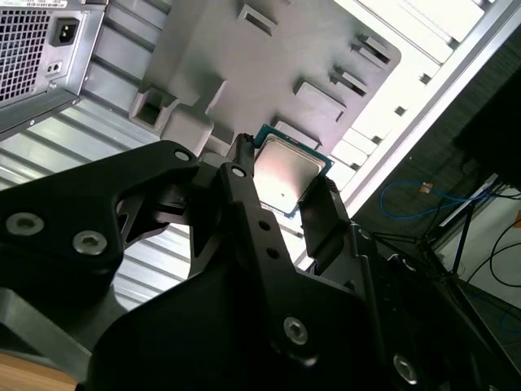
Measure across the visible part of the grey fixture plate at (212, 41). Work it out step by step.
Real size: about 22.9 cm
Edges: (159, 42), (379, 86)
Size in the image = sqrt((379 - 159)^2 + (86 - 42)^2) = 224 px
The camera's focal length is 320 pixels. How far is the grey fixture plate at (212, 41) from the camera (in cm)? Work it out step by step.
Depth = focal length * real size / size in the image = 320 * 22.9 / 224 = 32.7 cm
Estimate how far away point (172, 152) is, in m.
0.108
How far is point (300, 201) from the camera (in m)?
0.162
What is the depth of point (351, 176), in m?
0.398
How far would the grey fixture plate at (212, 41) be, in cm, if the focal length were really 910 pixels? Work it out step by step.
Depth = focal length * real size / size in the image = 910 * 22.9 / 224 = 93.0 cm
